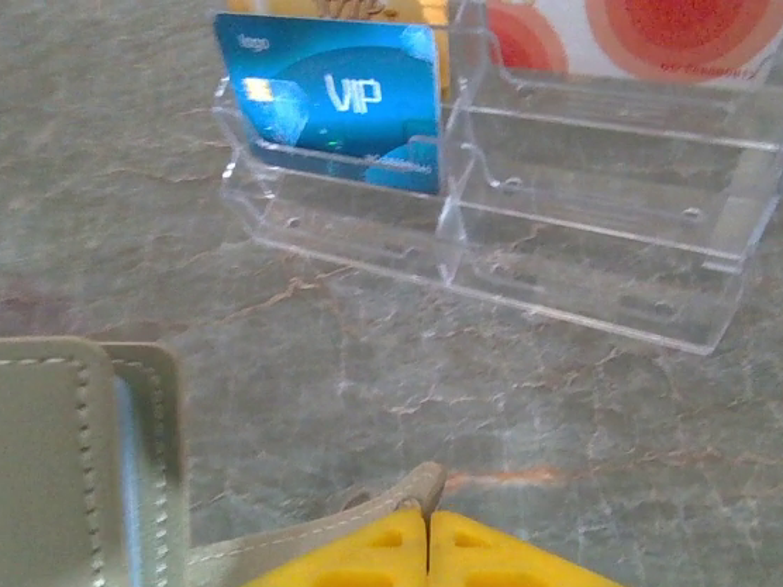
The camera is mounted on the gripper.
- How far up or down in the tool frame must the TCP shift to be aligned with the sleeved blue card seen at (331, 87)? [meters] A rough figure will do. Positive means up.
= 0.07
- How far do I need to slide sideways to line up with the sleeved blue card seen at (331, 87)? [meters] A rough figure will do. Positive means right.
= -0.04
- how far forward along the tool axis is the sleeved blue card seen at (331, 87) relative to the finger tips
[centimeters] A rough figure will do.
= 14
